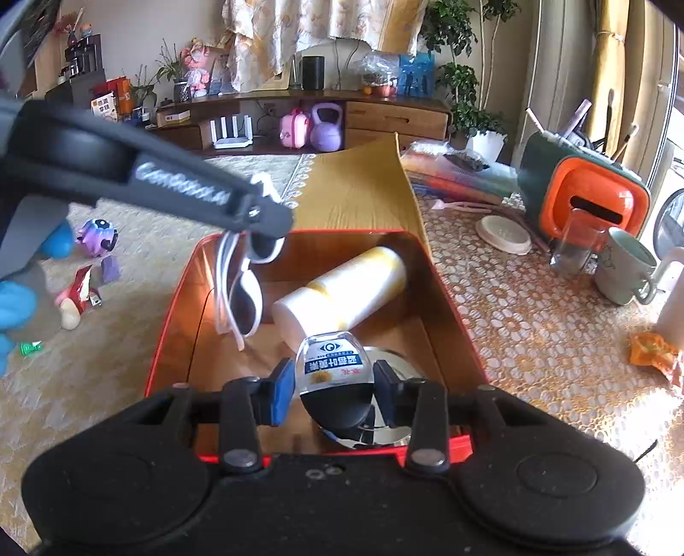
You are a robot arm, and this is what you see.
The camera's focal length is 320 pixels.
the orange-fronted holder at (x=590, y=205) z distance from camera	31.6 cm.
range to the purple toy at (x=97, y=236)	31.1 cm.
the red box at (x=203, y=314) distance from viewpoint	24.7 cm.
the cream tablecloth at (x=128, y=342) range from camera	23.9 cm.
point-to-point distance the purple toy at (x=97, y=236)–the cream tablecloth at (x=128, y=342)	17.6 cm.
viewer distance to the spot at (x=336, y=299)	21.7 cm.
distance camera to the spot at (x=381, y=67)	131.2 cm.
